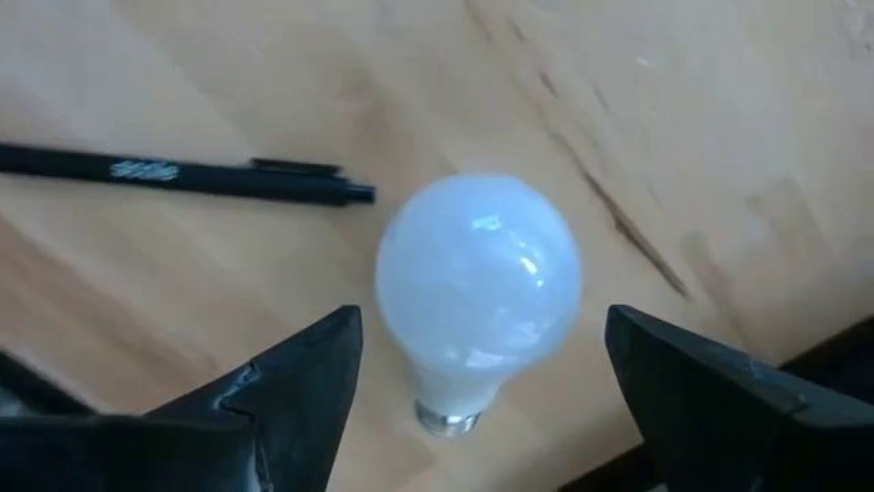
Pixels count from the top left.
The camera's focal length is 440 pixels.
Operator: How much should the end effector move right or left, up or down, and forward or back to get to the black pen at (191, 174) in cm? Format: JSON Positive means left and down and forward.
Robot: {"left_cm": 9.4, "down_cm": -2.8, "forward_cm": 4.6}
